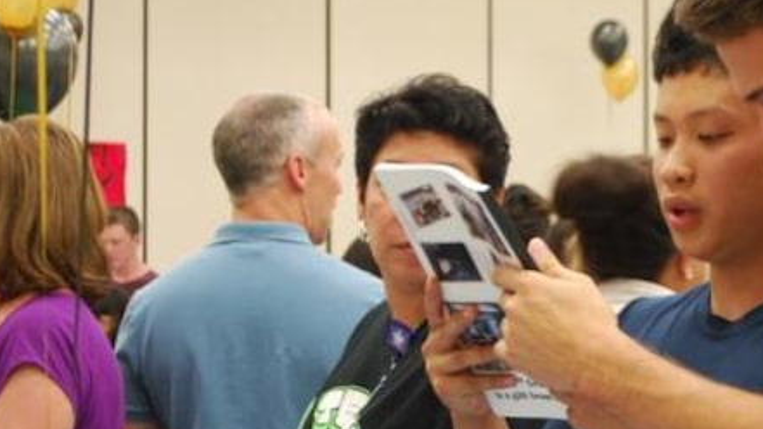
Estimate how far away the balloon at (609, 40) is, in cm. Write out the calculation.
Endpoints: (607, 18), (607, 67)
Physical size ≈ 33.8 cm
Size in the image = 67 - 18 = 49 px
Focal length ≈ 1490 px
Depth = focal length × physical size / size in the image = 1490 × 33.8 / 49 = 1027.8 cm
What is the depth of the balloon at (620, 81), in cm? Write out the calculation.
Endpoints: (604, 89), (639, 70)
Physical size ≈ 27.8 cm
Size in the image = √((639 - 604)² + (89 - 70)²) = 40 px
Depth = focal length × physical size / size in the image = 1490 × 27.8 / 40 = 1035.5 cm
